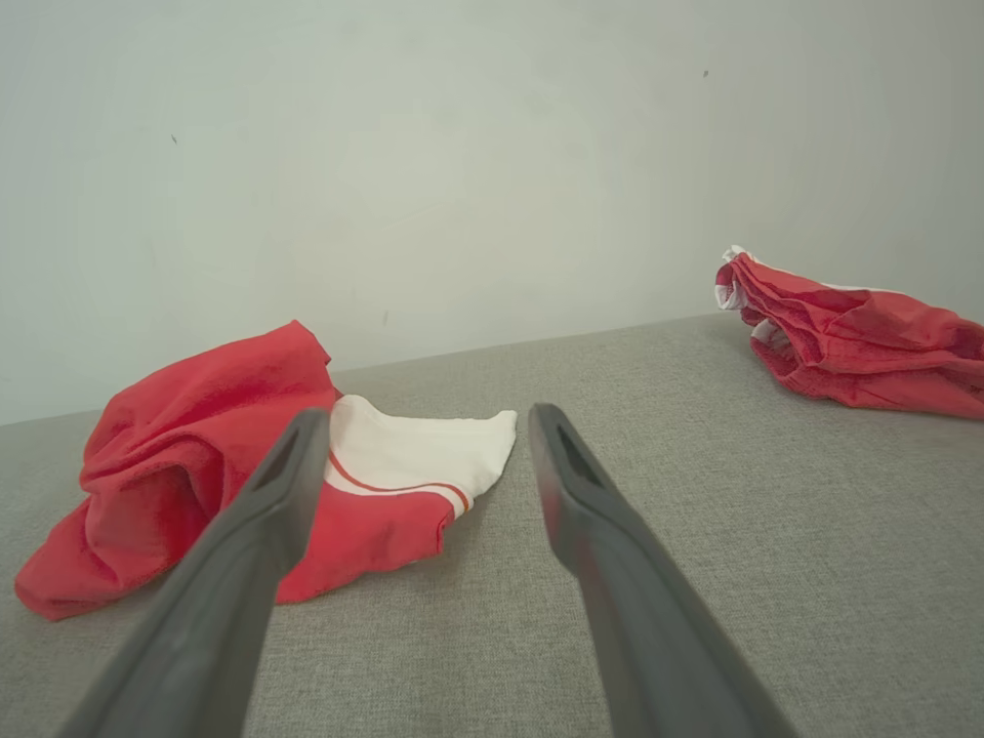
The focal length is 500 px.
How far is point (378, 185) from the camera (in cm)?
56.1
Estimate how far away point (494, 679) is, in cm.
19.1
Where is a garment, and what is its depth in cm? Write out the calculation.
Position in the image: (858, 346)
Edges: (887, 408), (917, 300)
Span in the image = sqrt((917 - 887)^2 + (408 - 300)^2) = 112 px
Actual span: about 6.2 cm
Distance from the camera = focal length * actual span / span in the image = 500 * 6.2 / 112 = 27.7 cm
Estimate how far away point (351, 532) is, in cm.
22.4
